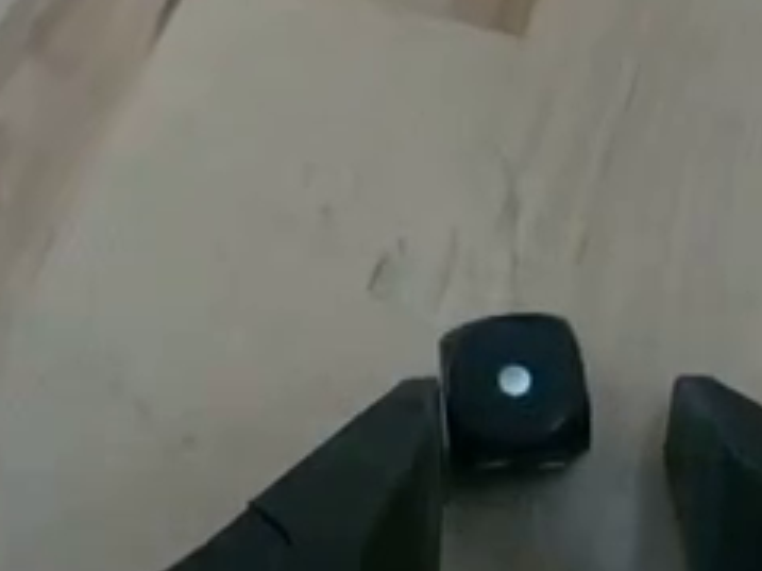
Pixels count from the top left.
(1) I'm about to grab the small black die. How wide is it? I need it in inches. Leave out the unit.
Solution: 0.5
(2) What's the depth to the small black die? I need it in inches. Leave out the unit.
Solution: 3.9
